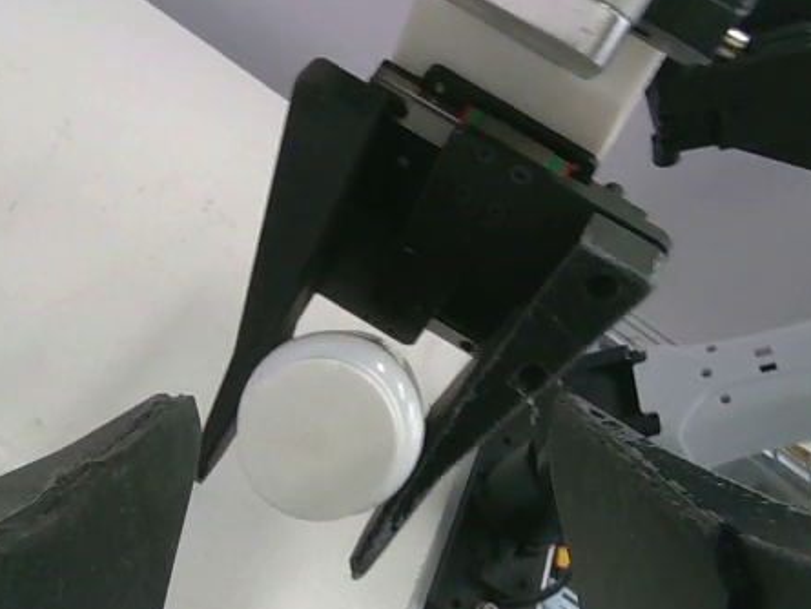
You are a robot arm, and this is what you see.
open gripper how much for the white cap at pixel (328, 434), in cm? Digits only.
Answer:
4.5
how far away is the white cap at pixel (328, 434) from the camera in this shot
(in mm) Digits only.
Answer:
170
